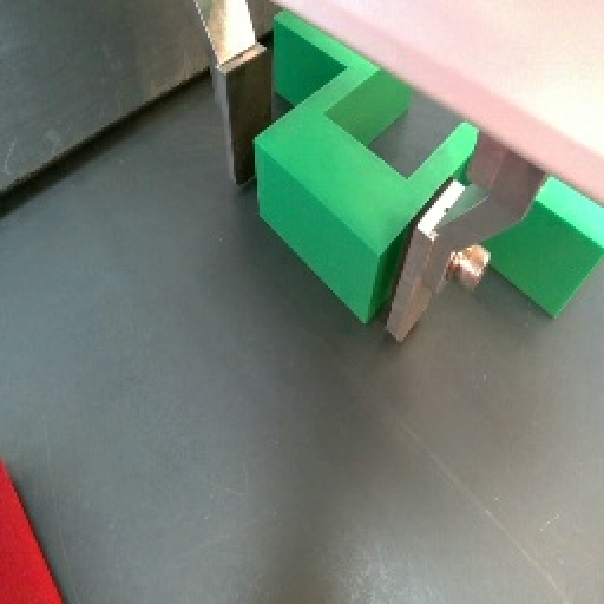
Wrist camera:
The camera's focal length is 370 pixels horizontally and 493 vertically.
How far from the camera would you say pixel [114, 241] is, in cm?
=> 15.6 cm
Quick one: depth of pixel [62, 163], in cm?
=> 17.8 cm
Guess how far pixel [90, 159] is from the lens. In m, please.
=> 0.180 m
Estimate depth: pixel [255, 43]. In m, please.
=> 0.153 m
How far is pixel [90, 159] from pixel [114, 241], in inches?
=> 1.9 in
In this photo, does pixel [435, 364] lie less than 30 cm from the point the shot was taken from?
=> yes
